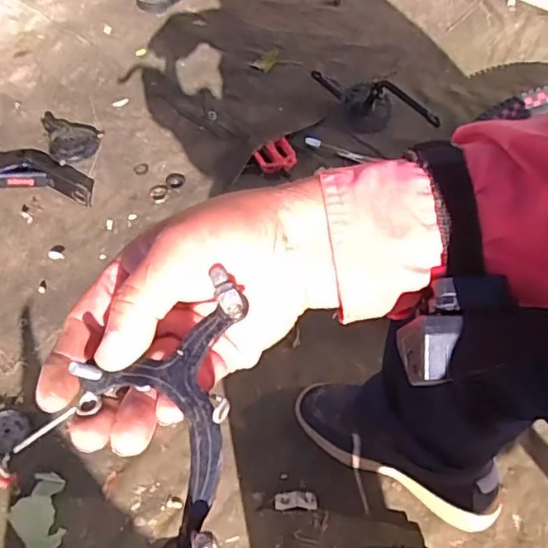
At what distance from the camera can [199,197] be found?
3.484 feet

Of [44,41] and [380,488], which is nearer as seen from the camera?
[380,488]

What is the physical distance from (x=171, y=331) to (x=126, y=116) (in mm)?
1031

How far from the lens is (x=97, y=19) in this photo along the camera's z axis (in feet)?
4.766

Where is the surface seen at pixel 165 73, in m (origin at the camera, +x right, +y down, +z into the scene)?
(-0.245, -0.453, 1.334)

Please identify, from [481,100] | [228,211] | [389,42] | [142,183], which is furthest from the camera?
[389,42]

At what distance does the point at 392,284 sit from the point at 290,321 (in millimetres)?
54

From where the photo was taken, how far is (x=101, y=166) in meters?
1.129

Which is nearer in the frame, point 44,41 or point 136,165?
point 136,165

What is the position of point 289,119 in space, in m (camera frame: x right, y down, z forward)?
(0.032, -0.313, 1.199)

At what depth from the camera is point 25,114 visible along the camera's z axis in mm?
1211

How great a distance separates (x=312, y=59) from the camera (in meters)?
1.348

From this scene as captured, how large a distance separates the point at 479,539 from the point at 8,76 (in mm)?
1279

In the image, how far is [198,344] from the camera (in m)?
0.257

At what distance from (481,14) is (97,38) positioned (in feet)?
2.948

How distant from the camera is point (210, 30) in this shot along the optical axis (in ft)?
4.585

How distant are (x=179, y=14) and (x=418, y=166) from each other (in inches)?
52.94

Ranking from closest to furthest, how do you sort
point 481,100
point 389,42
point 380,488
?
point 380,488
point 481,100
point 389,42

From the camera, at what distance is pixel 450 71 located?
1.241m

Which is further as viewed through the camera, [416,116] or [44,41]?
[44,41]

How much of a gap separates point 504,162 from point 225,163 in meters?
0.929

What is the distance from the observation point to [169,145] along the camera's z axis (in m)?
1.182

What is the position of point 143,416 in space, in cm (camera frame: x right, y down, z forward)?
(-5.4, 6.0, 24.7)
